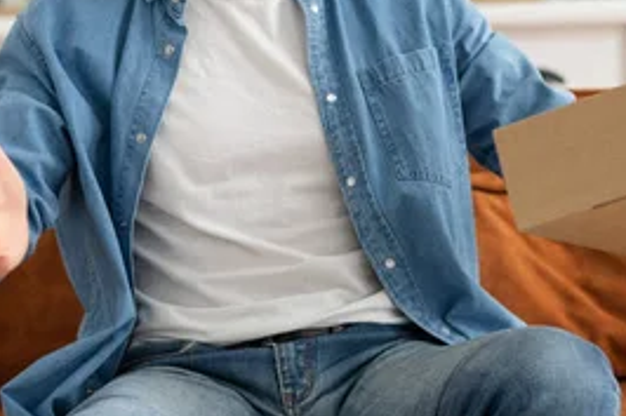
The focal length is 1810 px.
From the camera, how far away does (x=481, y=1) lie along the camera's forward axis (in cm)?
420

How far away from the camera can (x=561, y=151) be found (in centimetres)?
160

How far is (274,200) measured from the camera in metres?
2.03

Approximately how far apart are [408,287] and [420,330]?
5 centimetres

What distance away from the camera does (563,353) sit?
1769 millimetres

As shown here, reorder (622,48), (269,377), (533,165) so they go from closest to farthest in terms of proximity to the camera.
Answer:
1. (533,165)
2. (269,377)
3. (622,48)

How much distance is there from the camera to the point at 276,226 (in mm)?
2032

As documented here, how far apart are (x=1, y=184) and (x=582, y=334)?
87 centimetres

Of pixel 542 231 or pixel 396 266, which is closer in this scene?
pixel 542 231

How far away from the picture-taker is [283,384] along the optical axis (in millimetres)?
1940

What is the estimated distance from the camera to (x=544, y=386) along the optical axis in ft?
5.65

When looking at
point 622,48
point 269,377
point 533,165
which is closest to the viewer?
point 533,165

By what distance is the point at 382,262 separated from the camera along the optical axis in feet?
6.64

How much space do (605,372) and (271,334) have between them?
0.39 m

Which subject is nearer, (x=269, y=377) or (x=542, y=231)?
(x=542, y=231)

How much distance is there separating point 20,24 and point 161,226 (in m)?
0.28

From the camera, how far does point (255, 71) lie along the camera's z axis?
2.08 metres

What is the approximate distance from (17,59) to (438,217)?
1.64 feet

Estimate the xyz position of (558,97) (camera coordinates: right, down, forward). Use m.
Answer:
(0.29, -0.13, 2.11)

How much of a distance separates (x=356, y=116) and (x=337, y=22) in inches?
4.8

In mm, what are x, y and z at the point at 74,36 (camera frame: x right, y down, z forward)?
(-269, -194, 2054)

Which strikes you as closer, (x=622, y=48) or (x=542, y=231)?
(x=542, y=231)

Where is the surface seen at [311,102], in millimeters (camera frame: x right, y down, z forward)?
(-1, -120, 2063)
